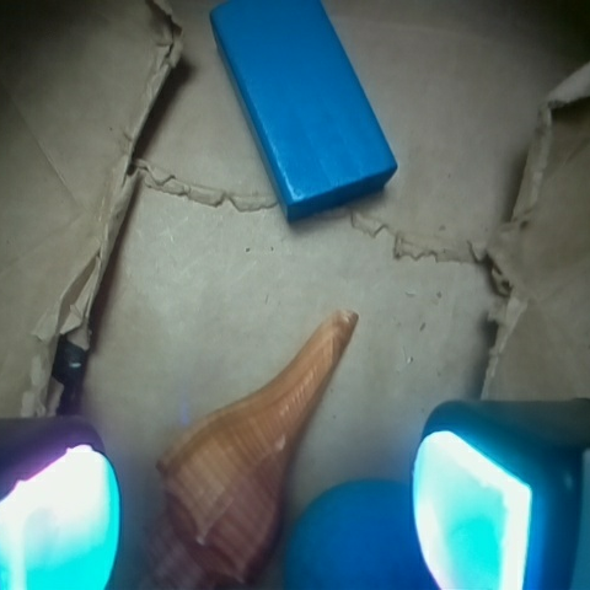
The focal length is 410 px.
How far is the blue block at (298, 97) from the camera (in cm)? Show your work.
Actual size ≈ 2.9 cm
Endpoints: (247, 118), (356, 74)
Size in the image = √((356 − 247)² + (118 − 74)²) = 118 px
Depth = focal length × actual size ÷ size in the image = 410 × 2.9 ÷ 118 = 10.1 cm
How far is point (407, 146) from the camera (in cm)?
11.1
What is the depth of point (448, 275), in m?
0.107
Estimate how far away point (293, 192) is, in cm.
9.8
